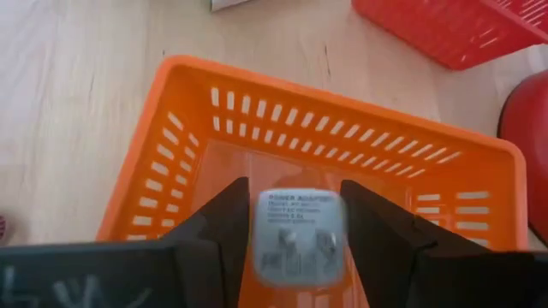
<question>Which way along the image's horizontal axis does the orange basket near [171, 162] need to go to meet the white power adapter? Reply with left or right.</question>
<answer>right</answer>
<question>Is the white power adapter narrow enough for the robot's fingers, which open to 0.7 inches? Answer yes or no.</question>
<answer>no</answer>
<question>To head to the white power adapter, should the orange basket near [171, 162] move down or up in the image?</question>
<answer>down</answer>
